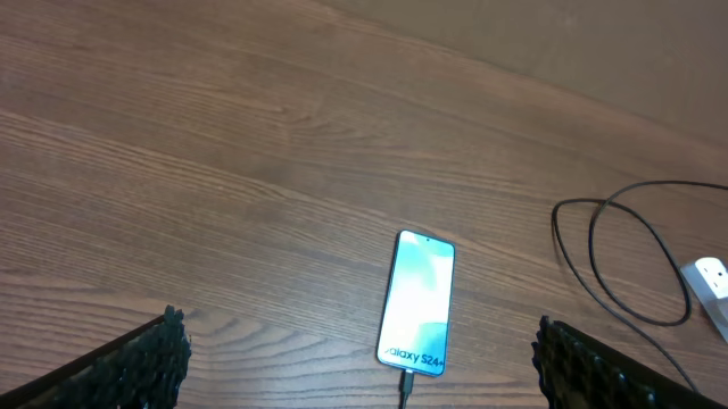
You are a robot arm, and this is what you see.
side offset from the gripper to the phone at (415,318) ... 5.7 centimeters right
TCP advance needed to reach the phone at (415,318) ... 24.3 centimeters
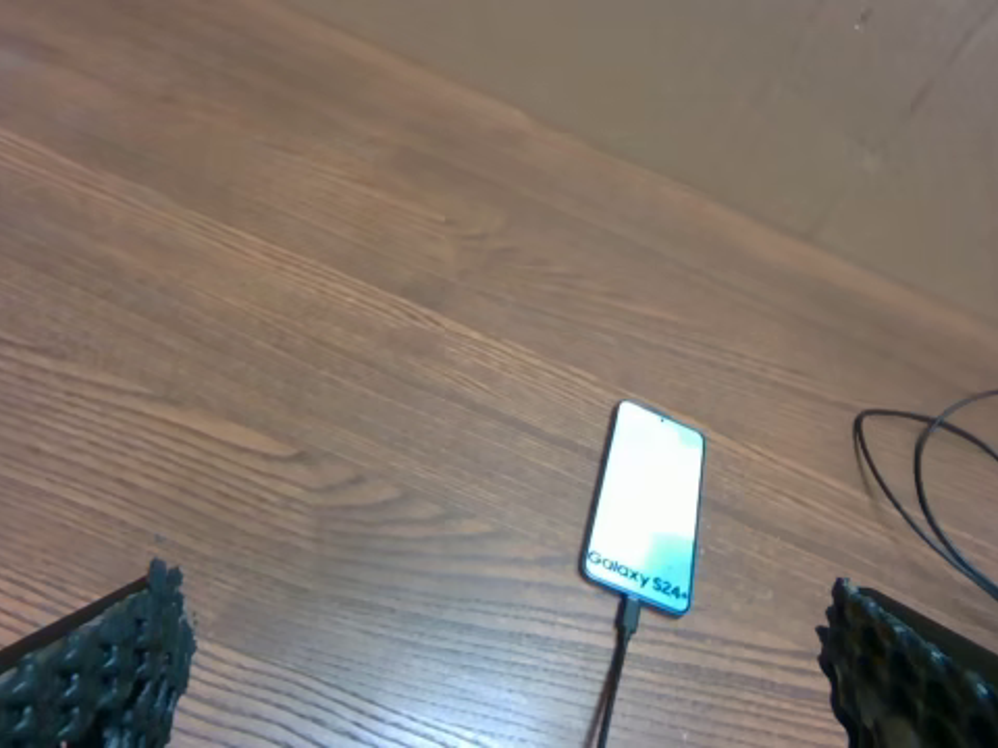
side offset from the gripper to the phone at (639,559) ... 8.2 centimeters right
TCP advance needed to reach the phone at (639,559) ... 27.2 centimeters
